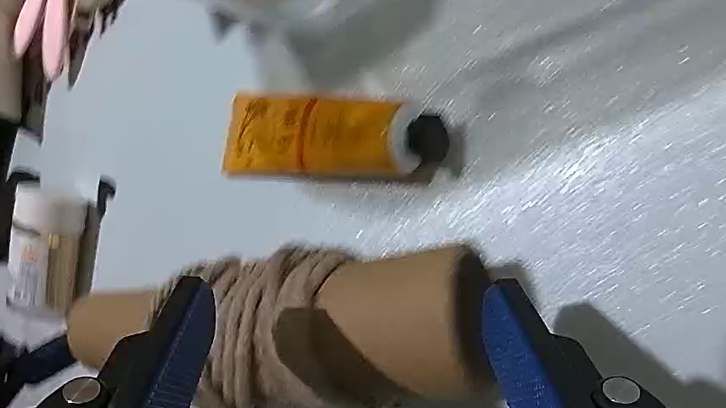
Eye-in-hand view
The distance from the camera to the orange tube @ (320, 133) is 17.4 centimetres.
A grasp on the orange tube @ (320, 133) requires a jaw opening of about 2.7 centimetres.
